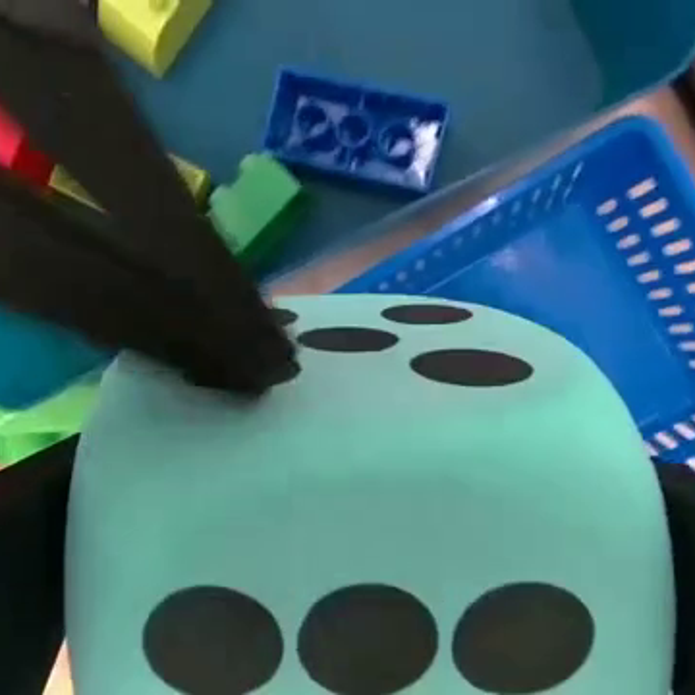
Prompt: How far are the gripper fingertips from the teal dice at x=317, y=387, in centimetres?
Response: approx. 3.4cm

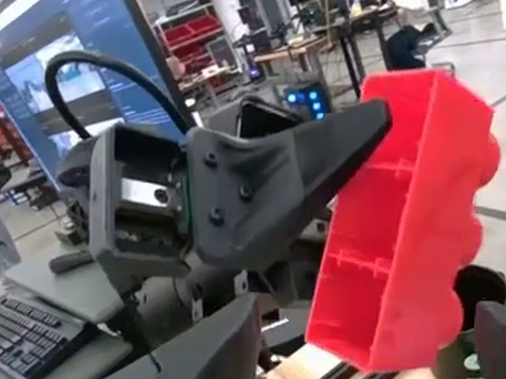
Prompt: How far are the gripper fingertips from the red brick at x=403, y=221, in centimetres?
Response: approx. 4.6cm

